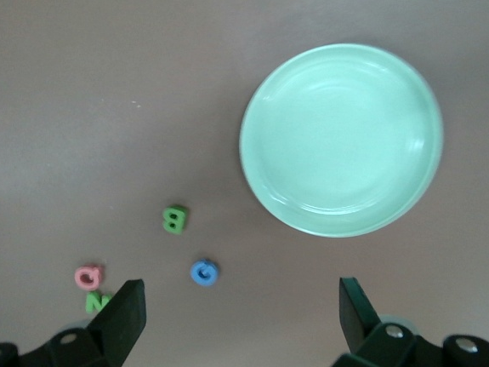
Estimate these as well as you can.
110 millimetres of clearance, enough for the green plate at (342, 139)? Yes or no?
No

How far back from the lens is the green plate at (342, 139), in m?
0.350

